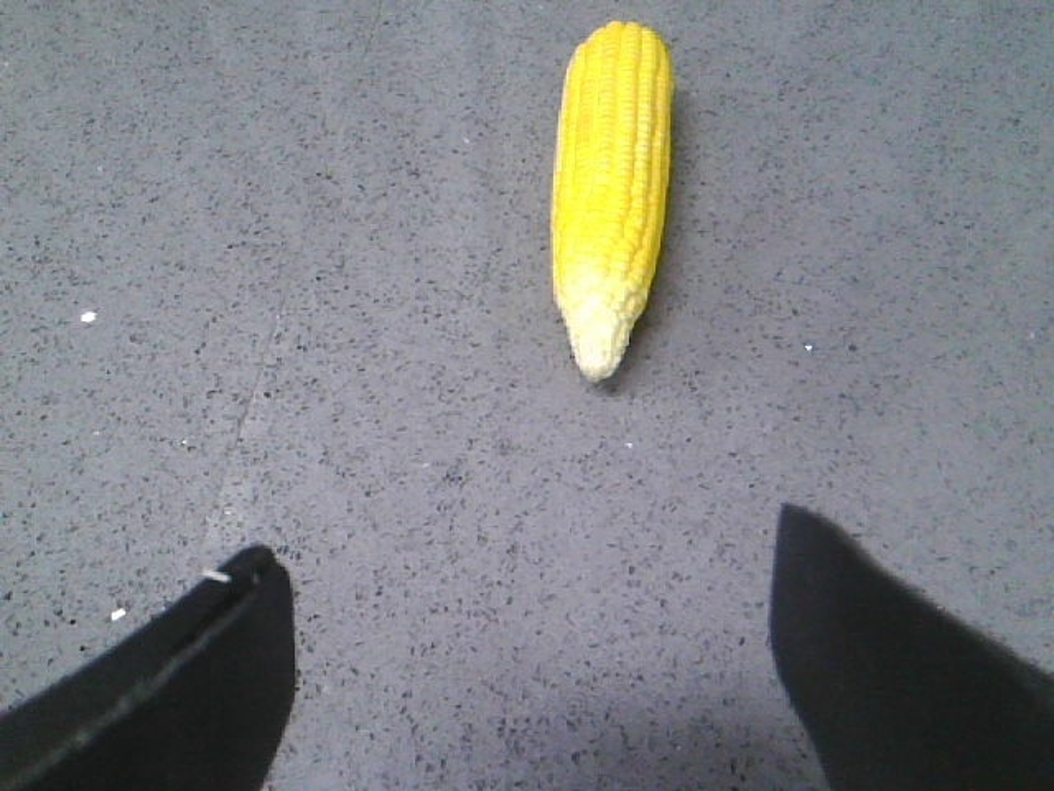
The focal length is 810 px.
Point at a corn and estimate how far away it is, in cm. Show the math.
Location: (613, 140)
Edges: (554, 197), (663, 206)
Span in the image = √((663 − 554)² + (206 − 197)²) = 109 px
True span ≈ 4.5 cm
Distance from the camera = focal length × true span ÷ span in the image = 810 × 4.5 ÷ 109 = 33.4 cm
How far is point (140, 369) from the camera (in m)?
0.325
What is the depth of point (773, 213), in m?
0.370
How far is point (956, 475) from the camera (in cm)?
29.6
